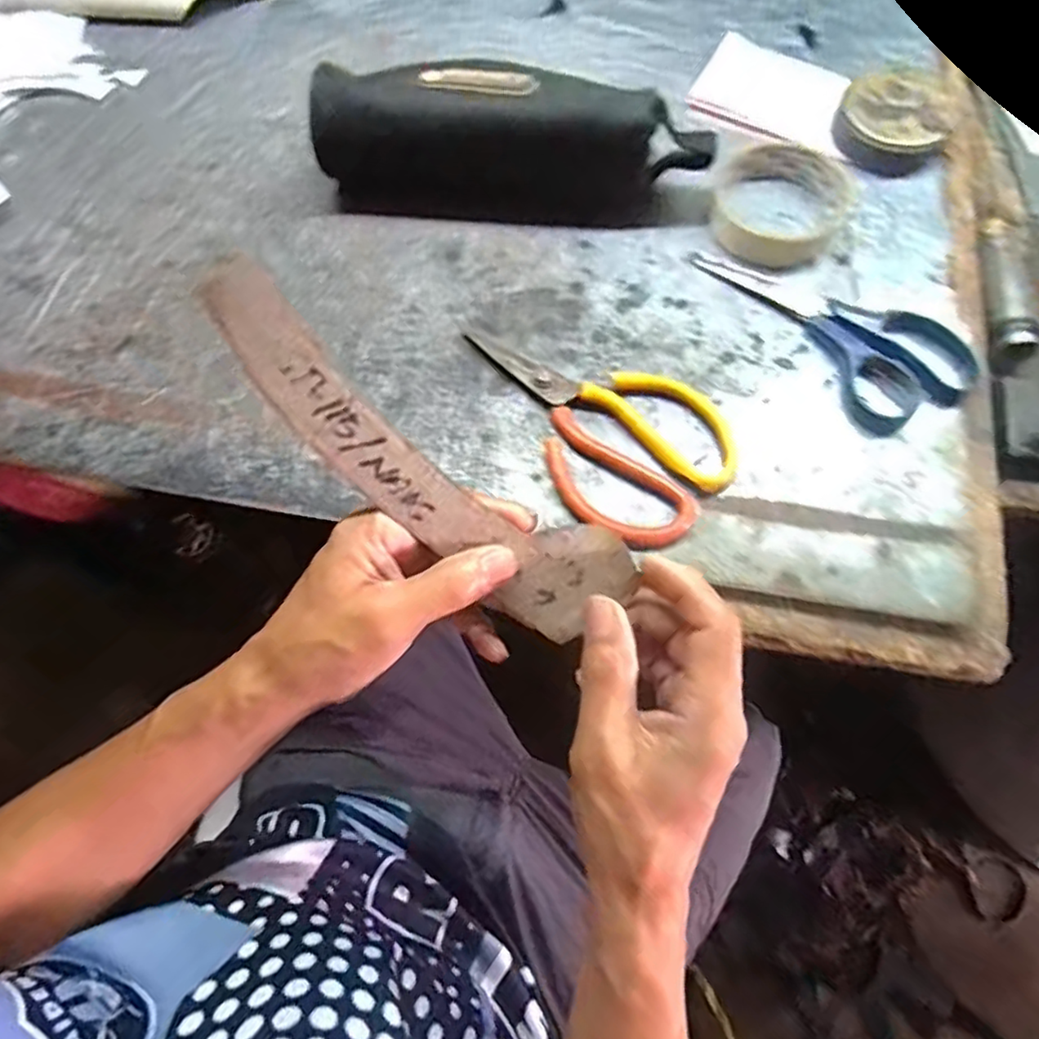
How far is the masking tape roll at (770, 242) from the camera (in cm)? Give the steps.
Edges: (711, 206), (855, 205)
Actual size parallel to the image plane ≈ 9.4 cm
Size in the image = √((855 - 711)² + (206 - 205)²) = 144 px
Focal length ≈ 640 px
Distance from the camera = focal length · actual size / size in the image = 640 · 9.4 / 144 = 41.8 cm
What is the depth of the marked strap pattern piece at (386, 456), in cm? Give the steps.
Edges: (202, 279), (620, 600)
Actual size parallel to the image plane ≈ 22.3 cm
Size in the image = √((620 - 202)² + (600 - 279)²) = 527 px
Distance from the camera = focal length · actual size / size in the image = 640 · 22.3 / 527 = 27.1 cm
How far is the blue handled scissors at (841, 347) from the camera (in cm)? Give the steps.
Edges: (694, 264), (966, 344)
Actual size parallel to the image plane ≈ 17.2 cm
Size in the image = √((966 - 694)² + (344 - 264)²) = 284 px
Distance from the camera = focal length · actual size / size in the image = 640 · 17.2 / 284 = 38.8 cm
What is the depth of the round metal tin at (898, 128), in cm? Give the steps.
Edges: (831, 128), (950, 128)
Actual size parallel to the image plane ≈ 8.1 cm
Size in the image = 950 - 831 = 119 px
Distance from the camera = focal length · actual size / size in the image = 640 · 8.1 / 119 = 43.6 cm
